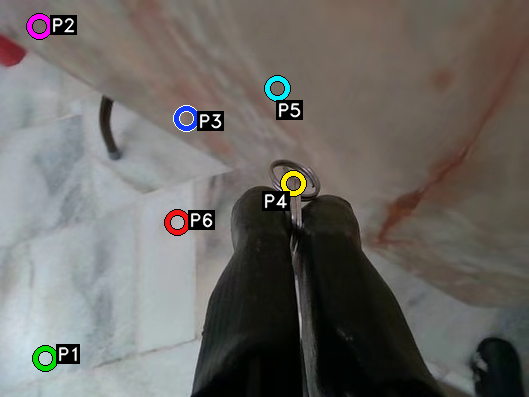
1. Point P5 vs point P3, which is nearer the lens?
Point P5
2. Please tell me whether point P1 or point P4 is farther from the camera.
Point P1
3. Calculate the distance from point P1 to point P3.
0.616 m
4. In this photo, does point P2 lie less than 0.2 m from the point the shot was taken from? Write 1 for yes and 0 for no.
0
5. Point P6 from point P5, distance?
0.559 m
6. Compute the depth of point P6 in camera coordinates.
0.708 m
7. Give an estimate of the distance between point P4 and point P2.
0.413 m
